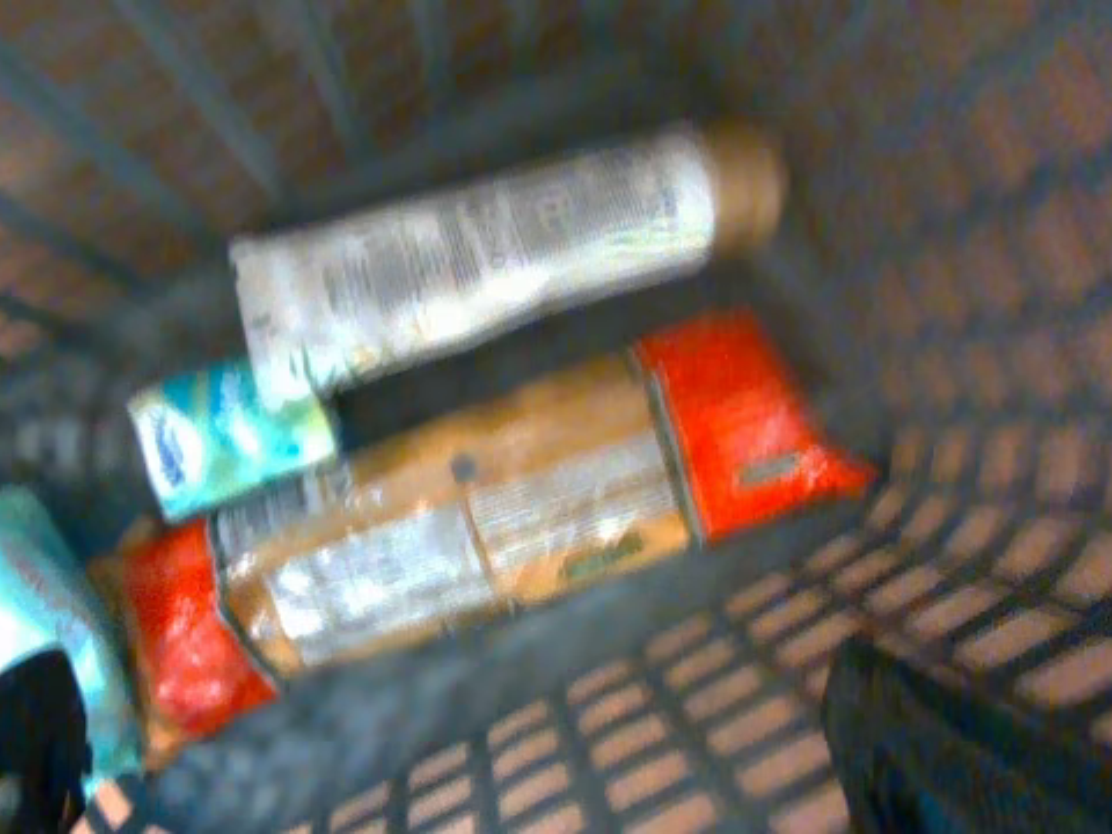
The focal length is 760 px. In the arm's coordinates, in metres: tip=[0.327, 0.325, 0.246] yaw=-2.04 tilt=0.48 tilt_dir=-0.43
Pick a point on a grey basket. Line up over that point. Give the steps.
Grey basket: at (1, 161)
Going straight down, the gripper lands at: (466, 517)
Gap right in the image ≈ -0.129 m
Gap up in the image ≈ 0.107 m
Image right, in the arm's axes = (cos(yaw), sin(yaw)) = (cos(-2.04), sin(-2.04)) = (-0.452, -0.892)
Image up, in the arm's axes = (-sin(yaw), cos(yaw)) = (0.892, -0.452)
Move = gap right * image right + gap up * image up = -0.129 * (-0.452, -0.892) + 0.107 * (0.892, -0.452) = (0.154, 0.067) m
Goal = tip + move = (0.327, 0.325) + (0.154, 0.067) = (0.481, 0.392) m
Length of the move = sqrt(0.154^2 + 0.067^2) = 0.168 m
Lined up before the move (within 0.02 m)? 0.168 >= 0.02, so no
